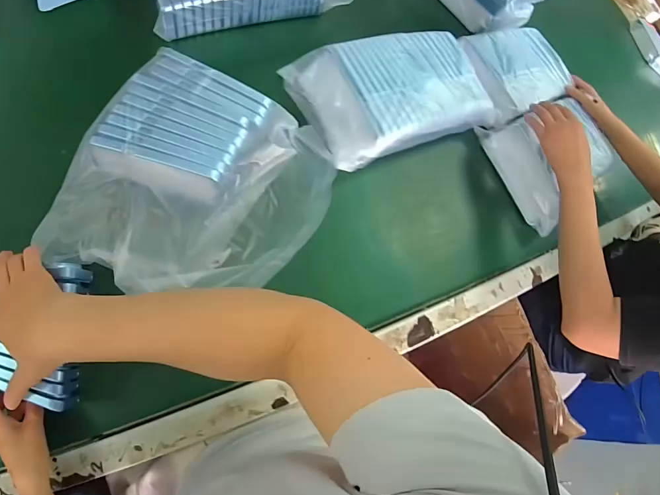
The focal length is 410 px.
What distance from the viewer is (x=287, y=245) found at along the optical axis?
481 mm

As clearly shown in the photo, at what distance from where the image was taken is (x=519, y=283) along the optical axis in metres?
0.60

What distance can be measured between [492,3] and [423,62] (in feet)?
0.96

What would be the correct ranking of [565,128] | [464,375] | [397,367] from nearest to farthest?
[397,367] → [565,128] → [464,375]

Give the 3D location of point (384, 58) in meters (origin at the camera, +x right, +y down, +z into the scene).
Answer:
(0.075, -0.270, 0.532)

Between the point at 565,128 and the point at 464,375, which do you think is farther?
the point at 464,375

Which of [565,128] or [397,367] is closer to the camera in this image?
[397,367]

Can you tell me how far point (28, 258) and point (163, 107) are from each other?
218 mm

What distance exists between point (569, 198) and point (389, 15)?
1.587ft

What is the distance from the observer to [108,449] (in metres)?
0.37

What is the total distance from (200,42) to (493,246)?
56.0 cm

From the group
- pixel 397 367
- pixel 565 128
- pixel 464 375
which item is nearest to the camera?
pixel 397 367

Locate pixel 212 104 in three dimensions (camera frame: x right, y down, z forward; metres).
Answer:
(-0.134, -0.166, 0.434)

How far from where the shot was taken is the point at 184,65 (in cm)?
43.7

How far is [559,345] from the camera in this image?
722mm

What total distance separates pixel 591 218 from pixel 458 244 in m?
0.21

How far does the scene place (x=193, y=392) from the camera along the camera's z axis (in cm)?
41.6

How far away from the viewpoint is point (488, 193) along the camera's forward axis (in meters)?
0.64

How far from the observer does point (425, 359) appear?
1120 mm

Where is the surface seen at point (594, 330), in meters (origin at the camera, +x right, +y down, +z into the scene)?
(0.360, 0.103, 0.462)

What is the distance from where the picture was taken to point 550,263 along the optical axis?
2.117 ft

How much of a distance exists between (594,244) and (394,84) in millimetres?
349
